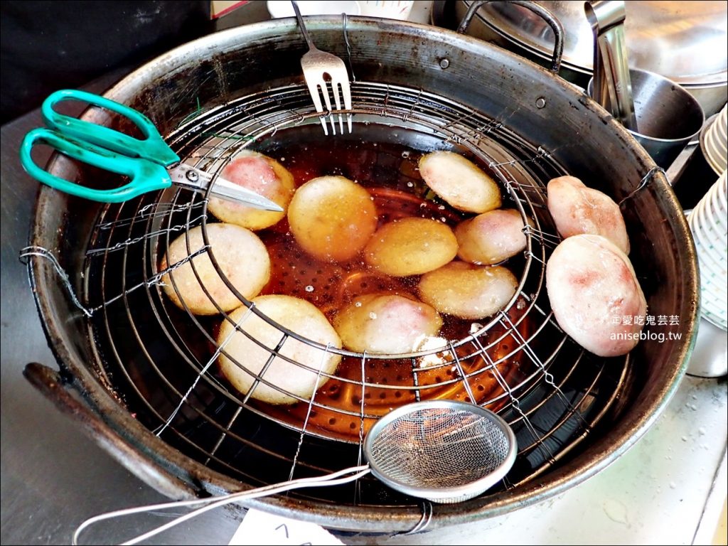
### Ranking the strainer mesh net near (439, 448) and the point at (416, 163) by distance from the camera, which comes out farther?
The point at (416, 163)

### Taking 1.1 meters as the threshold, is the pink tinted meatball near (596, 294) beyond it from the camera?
No

